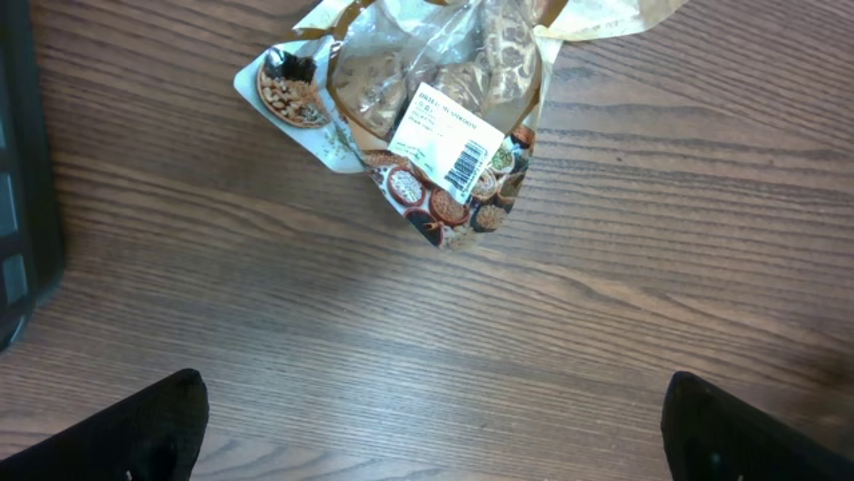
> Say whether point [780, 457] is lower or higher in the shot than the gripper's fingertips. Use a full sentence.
In the shot, point [780, 457] appears lower than the gripper's fingertips.
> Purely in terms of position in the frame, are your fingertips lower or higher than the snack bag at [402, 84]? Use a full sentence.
The fingertips are lower in the frame.
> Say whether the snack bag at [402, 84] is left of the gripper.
yes
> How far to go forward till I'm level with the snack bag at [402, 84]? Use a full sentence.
Along the gripper's pointing direction, the snack bag at [402, 84] lies ahead of the fingertips by 13.9 centimeters.
